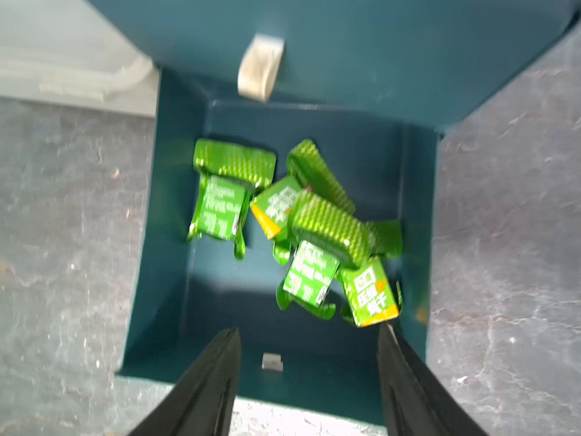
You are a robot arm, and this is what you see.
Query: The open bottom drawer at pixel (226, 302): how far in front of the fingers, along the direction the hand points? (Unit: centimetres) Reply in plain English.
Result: 9.3 cm along the approach axis.
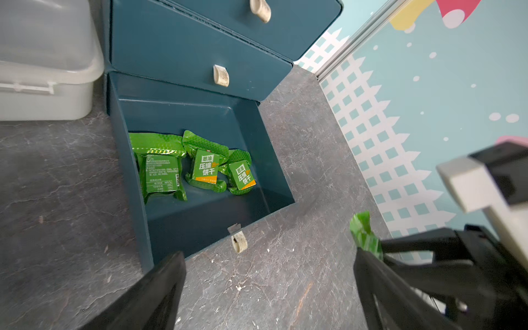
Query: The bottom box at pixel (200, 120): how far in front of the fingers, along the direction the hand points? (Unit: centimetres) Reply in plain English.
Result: 22.9 cm along the approach axis.
